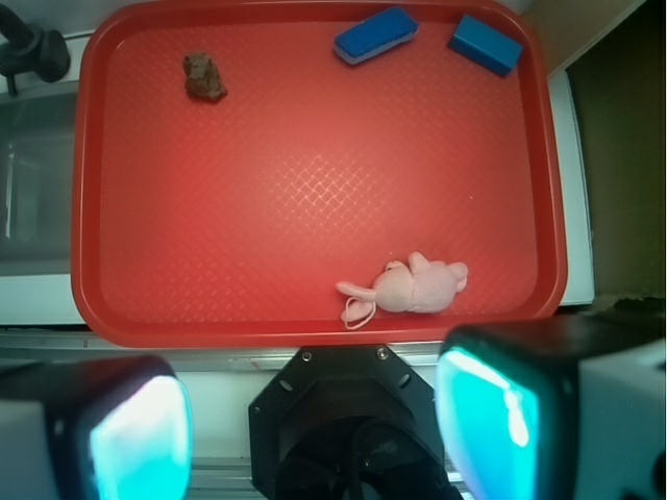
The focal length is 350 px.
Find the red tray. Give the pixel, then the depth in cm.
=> (312, 186), 28.5 centimetres
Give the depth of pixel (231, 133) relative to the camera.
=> Approximately 28.6 centimetres.
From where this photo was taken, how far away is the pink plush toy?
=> 26.0 centimetres or so.
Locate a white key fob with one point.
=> I can't tell, because I don't see any white key fob.
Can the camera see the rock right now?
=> yes
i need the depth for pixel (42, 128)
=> Looks like 28.6 centimetres.
